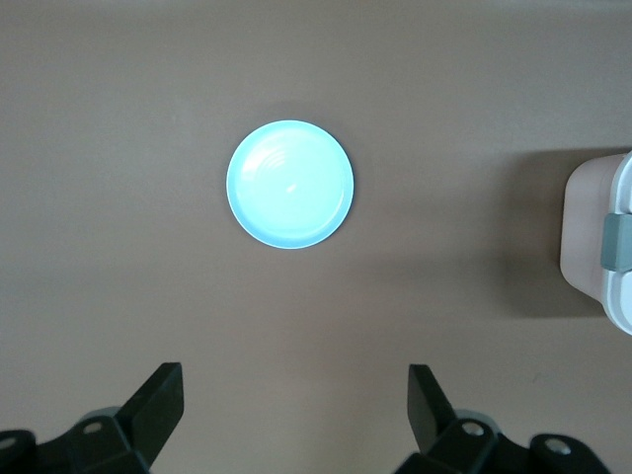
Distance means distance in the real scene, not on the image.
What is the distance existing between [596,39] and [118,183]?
722 millimetres

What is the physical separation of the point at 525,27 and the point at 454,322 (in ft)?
1.45

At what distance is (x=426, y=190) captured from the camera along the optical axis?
1.876 ft

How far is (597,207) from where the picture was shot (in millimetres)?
471

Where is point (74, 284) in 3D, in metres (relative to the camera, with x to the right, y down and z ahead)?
(-0.392, 0.070, 0.608)

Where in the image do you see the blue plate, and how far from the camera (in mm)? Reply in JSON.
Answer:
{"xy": [290, 185], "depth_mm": 567}

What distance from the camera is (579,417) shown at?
24.71 inches

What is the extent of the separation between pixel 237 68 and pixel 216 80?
0.114ft

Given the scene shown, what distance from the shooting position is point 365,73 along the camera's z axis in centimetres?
54.6

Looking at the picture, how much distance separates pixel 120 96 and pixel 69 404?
1.688 feet

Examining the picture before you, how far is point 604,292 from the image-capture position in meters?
0.45

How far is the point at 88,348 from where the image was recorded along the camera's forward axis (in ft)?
2.05

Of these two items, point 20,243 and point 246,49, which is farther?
point 20,243

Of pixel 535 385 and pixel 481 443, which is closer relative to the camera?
pixel 481 443

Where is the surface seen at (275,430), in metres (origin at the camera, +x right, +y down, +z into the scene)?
(-0.075, 0.319, 0.643)

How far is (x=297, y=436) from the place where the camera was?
64.4 centimetres

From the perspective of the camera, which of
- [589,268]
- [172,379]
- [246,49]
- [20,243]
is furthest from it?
[20,243]

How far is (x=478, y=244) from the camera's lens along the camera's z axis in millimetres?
583
